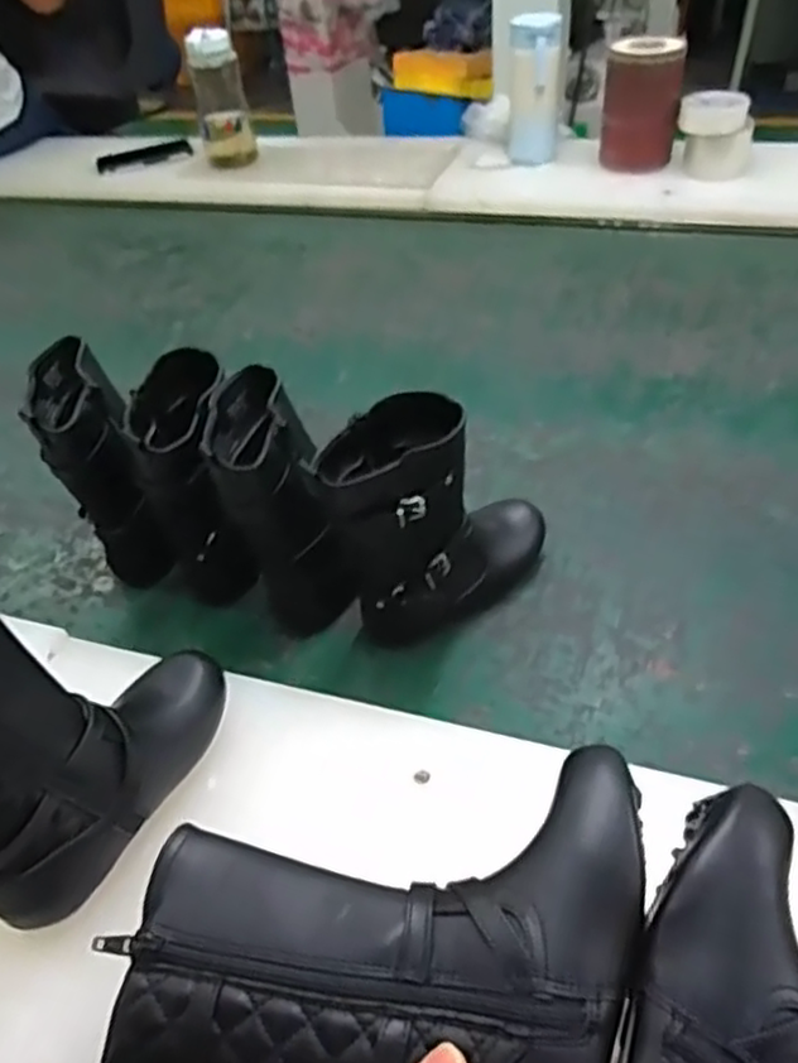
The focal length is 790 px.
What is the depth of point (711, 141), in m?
1.059
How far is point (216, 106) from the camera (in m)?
1.205
